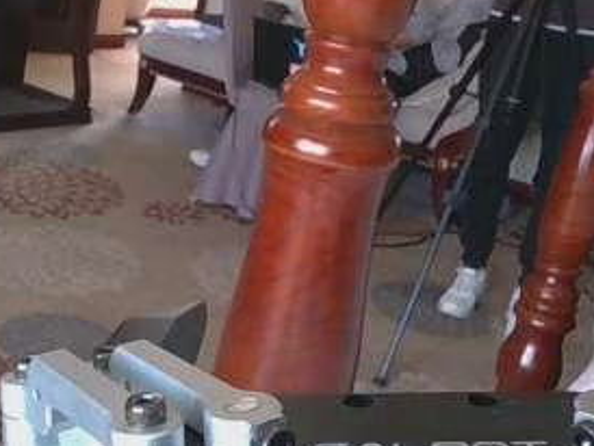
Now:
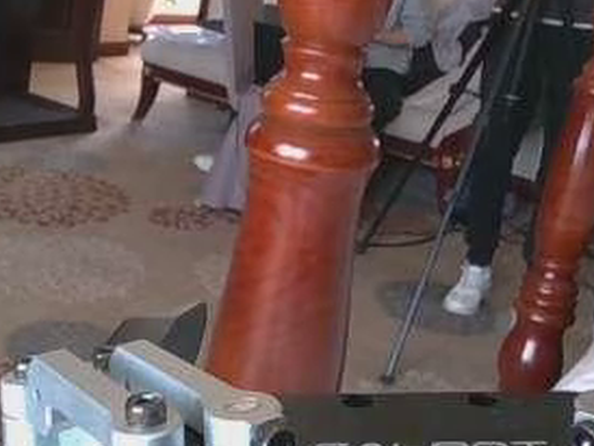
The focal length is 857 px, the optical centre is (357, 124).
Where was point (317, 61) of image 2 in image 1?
[341, 55]
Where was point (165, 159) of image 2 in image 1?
[161, 153]
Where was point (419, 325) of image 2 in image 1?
[414, 327]
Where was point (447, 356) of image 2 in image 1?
[441, 358]
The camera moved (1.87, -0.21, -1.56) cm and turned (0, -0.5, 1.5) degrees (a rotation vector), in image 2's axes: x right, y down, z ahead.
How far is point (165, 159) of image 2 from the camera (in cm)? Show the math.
In image 1: (161, 153)
Lens distortion: small
Corrected for the turn = (161, 153) rotated by (0, 0.5, -1.5) degrees = (170, 158)
Disparity in x = 170 − 165 = 5 px, too small to triangulate
Depth ≈ 341.4 cm
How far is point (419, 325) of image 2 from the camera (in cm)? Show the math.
In image 1: (414, 327)
Lens distortion: small
Corrected for the turn = (414, 327) rotated by (0, 0.5, -1.5) degrees = (427, 325)
Disparity in x = 427 − 419 = 8 px, too small to triangulate
Depth ≈ 232.3 cm
